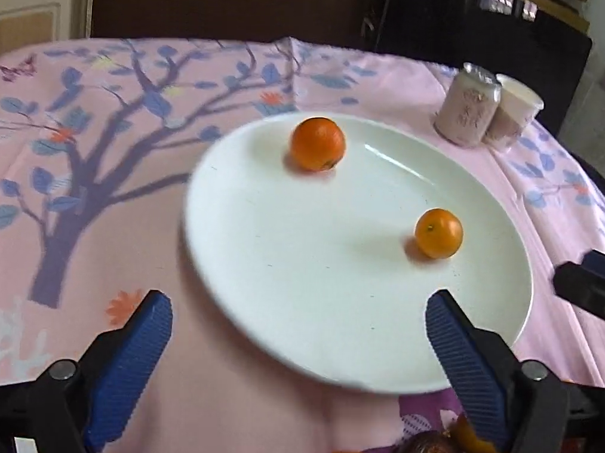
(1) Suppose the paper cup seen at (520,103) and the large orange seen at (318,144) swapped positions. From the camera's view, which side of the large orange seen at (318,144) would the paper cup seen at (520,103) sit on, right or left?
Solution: left
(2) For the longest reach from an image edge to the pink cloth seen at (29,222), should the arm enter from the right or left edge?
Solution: right
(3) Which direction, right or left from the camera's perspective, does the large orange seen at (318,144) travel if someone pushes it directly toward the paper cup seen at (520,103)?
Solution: right
